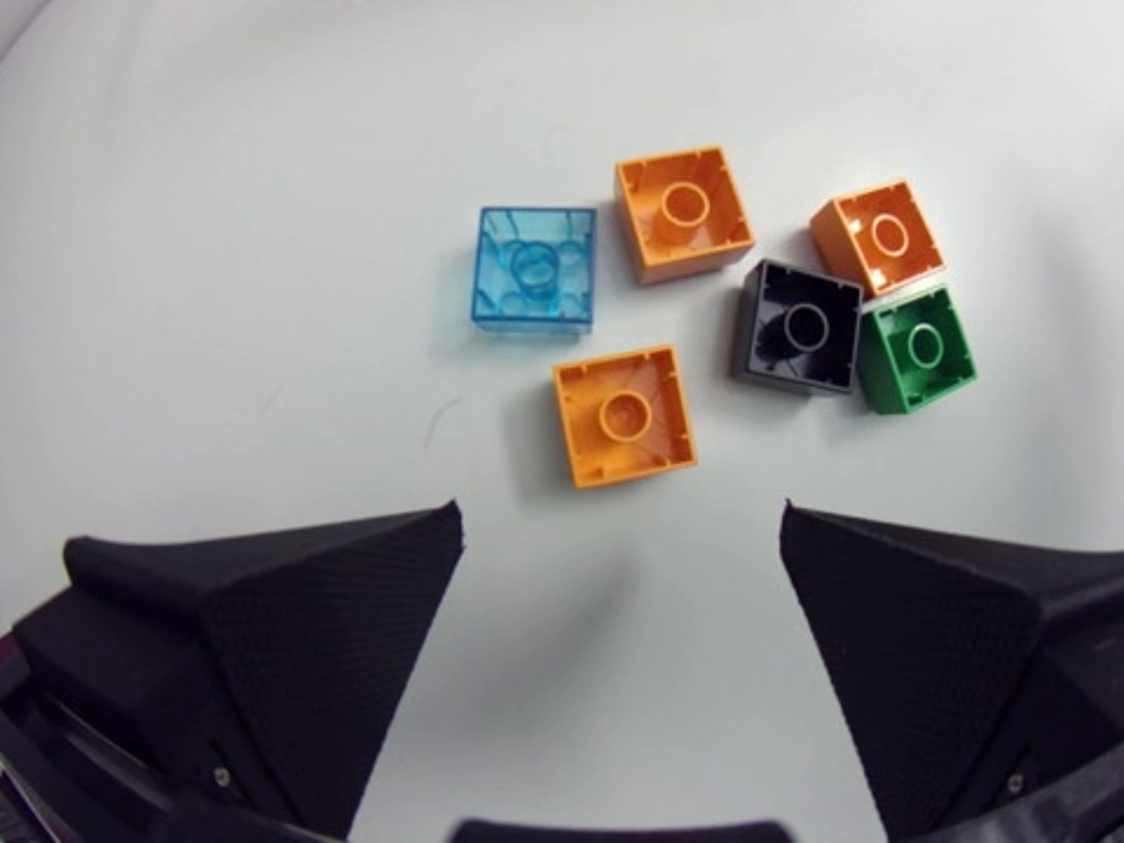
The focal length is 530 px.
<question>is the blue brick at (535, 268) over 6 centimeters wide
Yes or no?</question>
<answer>no</answer>
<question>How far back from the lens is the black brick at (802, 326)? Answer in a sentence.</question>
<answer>The black brick at (802, 326) lies at roughly 15 centimeters from the camera.</answer>
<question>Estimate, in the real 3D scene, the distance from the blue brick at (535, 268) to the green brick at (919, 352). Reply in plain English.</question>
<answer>Straight-line distance, the blue brick at (535, 268) to the green brick at (919, 352): 12 centimeters.</answer>
